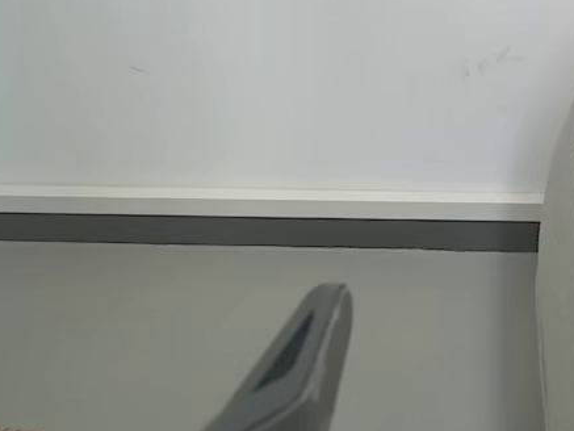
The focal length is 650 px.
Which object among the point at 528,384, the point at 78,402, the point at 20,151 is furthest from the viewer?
the point at 20,151

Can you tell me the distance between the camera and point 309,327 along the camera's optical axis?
99 mm

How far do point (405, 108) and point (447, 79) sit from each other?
4.8 cm

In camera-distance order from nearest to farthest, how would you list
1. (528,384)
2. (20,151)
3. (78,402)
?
(528,384) < (78,402) < (20,151)

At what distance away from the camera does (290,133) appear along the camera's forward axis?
2.025 feet

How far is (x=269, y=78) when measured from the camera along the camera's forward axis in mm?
584

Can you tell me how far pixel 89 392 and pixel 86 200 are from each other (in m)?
0.20

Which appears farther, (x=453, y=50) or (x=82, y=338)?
(x=82, y=338)

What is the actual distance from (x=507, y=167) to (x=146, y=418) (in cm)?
38.4

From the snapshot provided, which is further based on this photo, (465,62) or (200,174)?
(200,174)

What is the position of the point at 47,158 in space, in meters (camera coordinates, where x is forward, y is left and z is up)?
(0.704, 0.217, 0.052)

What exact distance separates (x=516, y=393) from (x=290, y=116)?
318 millimetres

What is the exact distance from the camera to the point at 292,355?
9.5 cm

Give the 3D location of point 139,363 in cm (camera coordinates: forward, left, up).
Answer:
(62.4, 12.6, -13.3)

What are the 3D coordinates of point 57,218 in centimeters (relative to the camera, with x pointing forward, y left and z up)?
(75.2, 22.5, -0.6)

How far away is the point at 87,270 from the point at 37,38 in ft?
0.76

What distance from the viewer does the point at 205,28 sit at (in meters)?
0.57

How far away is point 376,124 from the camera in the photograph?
0.59 m

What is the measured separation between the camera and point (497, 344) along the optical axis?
55.6 cm

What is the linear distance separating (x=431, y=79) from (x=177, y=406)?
1.148 feet

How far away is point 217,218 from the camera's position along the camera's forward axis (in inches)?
27.73

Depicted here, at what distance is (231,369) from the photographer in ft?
1.96
